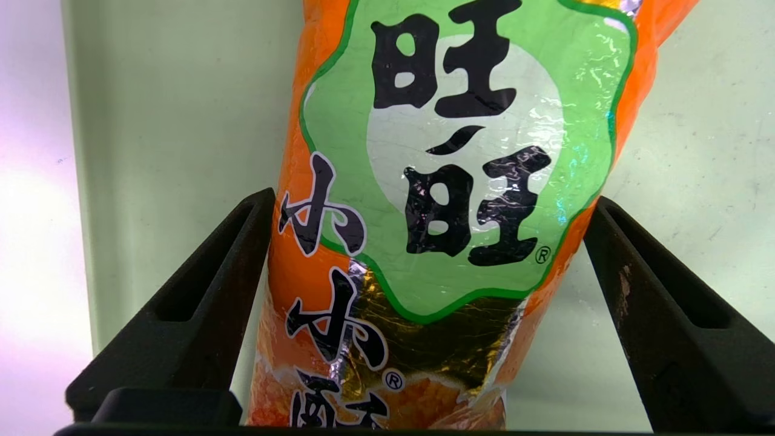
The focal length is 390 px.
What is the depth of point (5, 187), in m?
0.143
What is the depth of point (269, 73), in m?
0.124
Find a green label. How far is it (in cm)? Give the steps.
Pixel: (461, 99)
Endpoints: (327, 161), (611, 161)
Apparent span = 611 - 327 = 284 px
Actual span ~ 6.0 cm
Depth = focal length * actual span / apparent span = 390 * 6.0 / 284 = 8.2 cm
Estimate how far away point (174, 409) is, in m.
0.054
